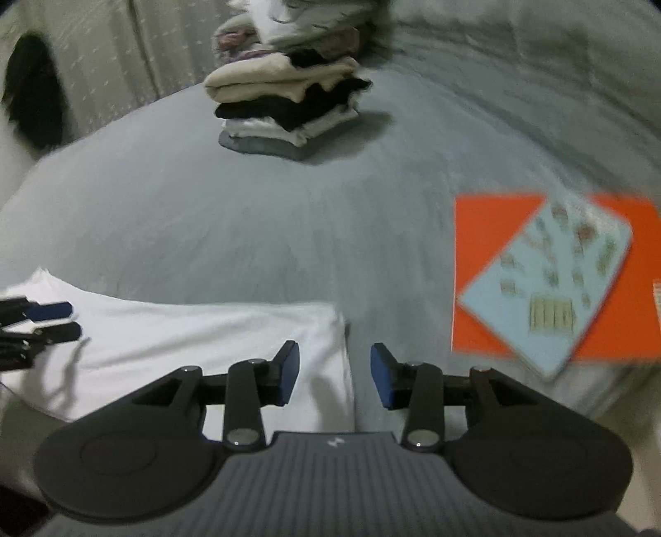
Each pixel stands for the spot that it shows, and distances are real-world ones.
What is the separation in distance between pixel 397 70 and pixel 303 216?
0.58 metres

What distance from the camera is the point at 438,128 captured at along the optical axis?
1.279 feet

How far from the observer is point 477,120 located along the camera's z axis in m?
0.38

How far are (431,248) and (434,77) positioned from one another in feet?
1.63

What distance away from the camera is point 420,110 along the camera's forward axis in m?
0.44

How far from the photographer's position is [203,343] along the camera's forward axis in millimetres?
205

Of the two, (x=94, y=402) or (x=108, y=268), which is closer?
(x=94, y=402)

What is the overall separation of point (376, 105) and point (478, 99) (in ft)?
0.60

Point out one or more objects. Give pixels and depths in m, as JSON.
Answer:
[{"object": "pale blue printed sheet", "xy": [554, 273], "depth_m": 0.182}, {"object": "orange folder", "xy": [492, 231], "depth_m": 0.231}]

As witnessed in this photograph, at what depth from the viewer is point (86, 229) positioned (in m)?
0.38

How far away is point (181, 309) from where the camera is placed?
9.14 inches

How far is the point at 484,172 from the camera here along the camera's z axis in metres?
0.30

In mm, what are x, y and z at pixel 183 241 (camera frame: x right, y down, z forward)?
(-164, -34, 305)

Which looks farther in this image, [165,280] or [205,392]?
[165,280]

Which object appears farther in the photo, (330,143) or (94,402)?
(330,143)

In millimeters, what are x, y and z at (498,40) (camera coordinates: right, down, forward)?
(261, -370, 331)

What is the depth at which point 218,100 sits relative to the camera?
15.65 inches

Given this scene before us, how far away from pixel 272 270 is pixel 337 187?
13.0cm
